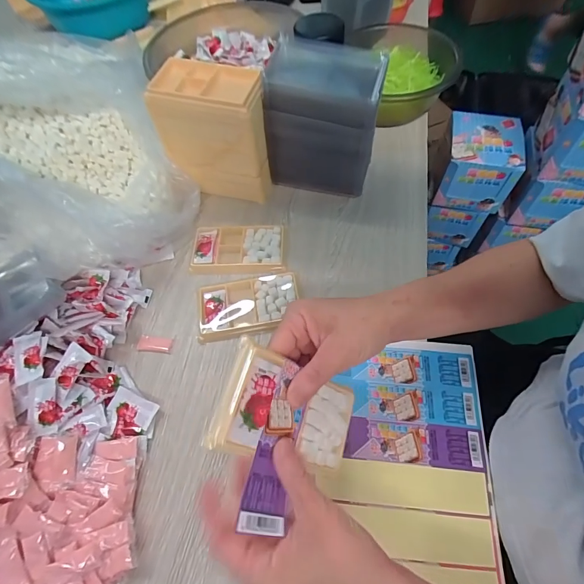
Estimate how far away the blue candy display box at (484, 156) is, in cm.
80.9
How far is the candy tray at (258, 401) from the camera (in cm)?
28.0
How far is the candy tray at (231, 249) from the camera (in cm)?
49.8
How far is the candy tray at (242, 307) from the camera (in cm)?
45.2
